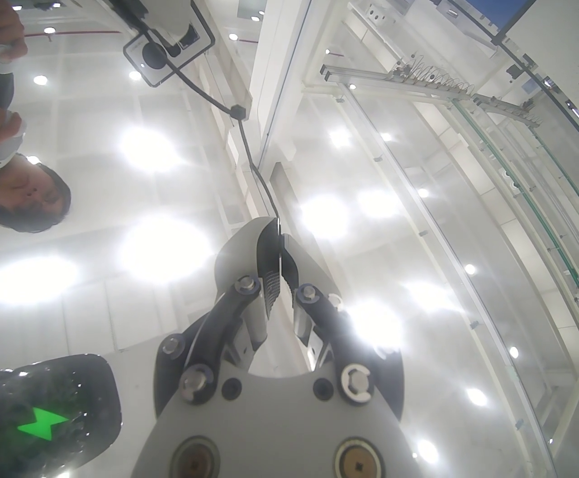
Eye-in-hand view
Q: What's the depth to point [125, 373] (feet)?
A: 10.3 feet
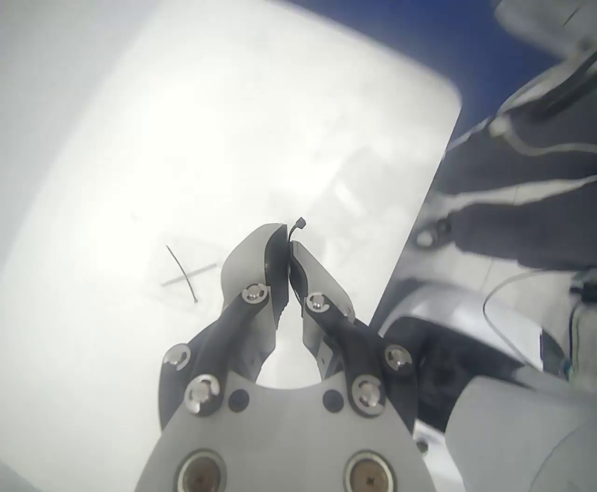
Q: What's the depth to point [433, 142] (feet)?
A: 1.2 feet
